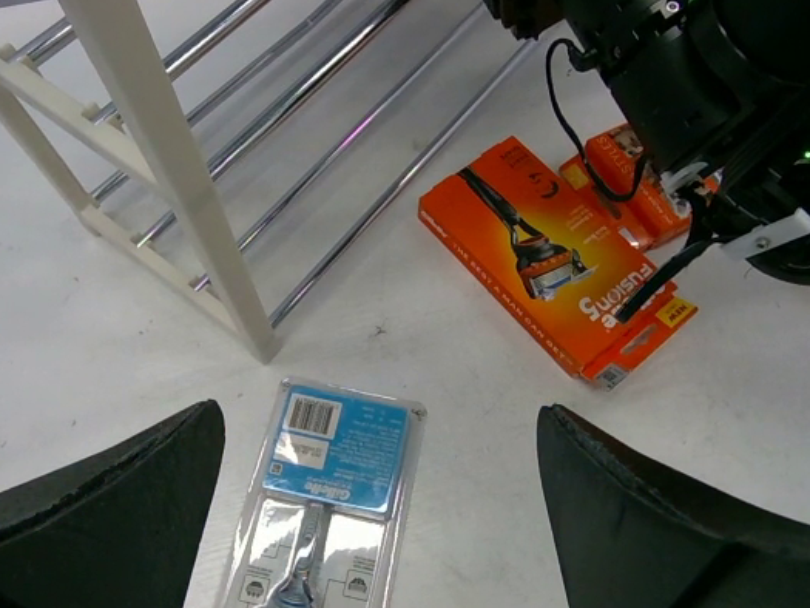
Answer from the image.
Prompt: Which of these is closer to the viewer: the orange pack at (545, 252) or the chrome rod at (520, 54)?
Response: The orange pack, by the look of it.

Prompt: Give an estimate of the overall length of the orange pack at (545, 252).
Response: Probably 193 mm.

